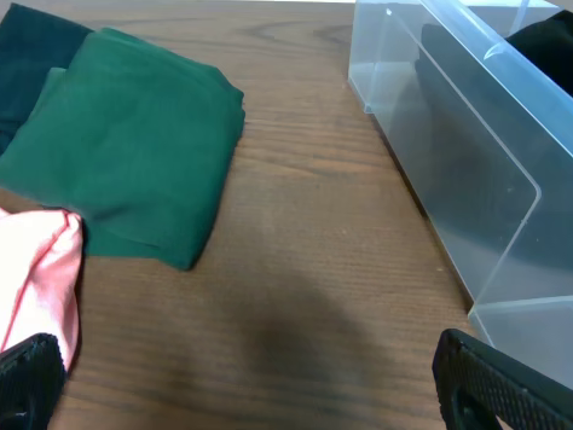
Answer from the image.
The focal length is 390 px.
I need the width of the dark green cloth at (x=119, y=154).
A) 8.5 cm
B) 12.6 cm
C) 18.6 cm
B
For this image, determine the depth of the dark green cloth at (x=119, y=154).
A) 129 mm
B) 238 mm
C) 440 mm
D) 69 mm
B
